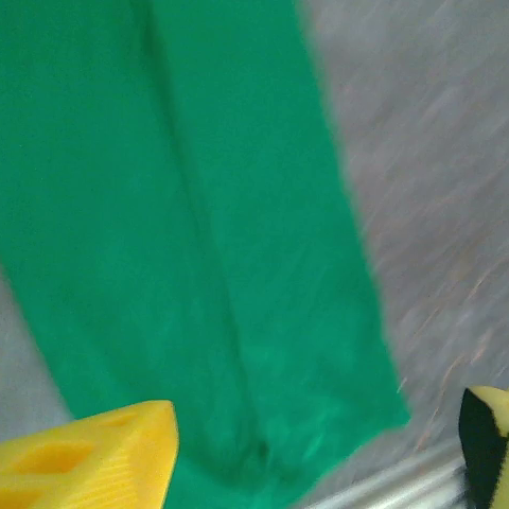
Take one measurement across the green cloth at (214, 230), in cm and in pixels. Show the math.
Physical size: about 22.9 cm
Opposite edges: (13, 286), (344, 194)
Apparent size = sqrt((344 - 13)^2 + (286 - 194)^2) = 344 px
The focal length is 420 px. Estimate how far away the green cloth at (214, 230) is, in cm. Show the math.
Depth = focal length * physical size / apparent size = 420 * 22.9 / 344 = 28.0 cm
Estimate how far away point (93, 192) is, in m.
0.249
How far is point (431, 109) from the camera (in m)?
0.377
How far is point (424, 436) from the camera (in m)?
0.398
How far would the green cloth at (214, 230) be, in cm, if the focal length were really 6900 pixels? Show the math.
Depth = focal length * physical size / apparent size = 6900 * 22.9 / 344 = 459.3 cm
